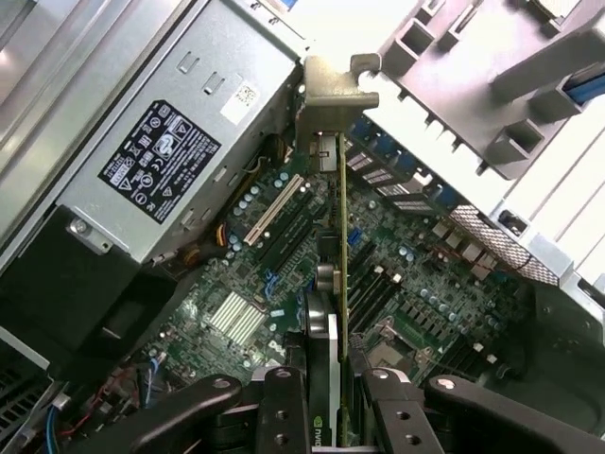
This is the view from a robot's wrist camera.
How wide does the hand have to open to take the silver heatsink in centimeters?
4.3
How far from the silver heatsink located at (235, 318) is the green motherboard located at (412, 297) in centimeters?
18.9
